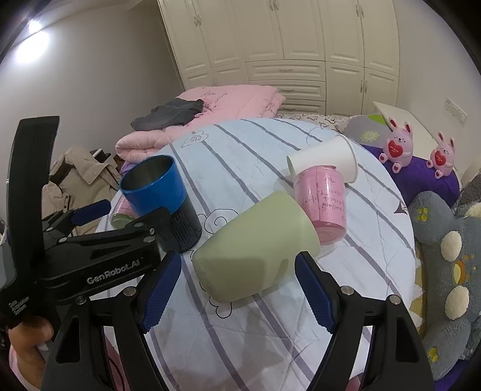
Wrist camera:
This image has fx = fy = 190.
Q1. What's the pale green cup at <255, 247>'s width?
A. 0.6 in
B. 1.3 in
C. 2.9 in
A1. C

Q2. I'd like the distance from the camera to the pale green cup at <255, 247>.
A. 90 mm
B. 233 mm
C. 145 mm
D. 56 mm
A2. C

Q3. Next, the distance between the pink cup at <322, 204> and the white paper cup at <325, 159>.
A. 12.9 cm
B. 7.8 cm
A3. B

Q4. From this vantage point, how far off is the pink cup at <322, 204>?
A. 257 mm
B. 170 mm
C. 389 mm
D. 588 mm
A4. B

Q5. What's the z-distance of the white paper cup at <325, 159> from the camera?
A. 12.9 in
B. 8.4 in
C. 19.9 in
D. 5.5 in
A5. B

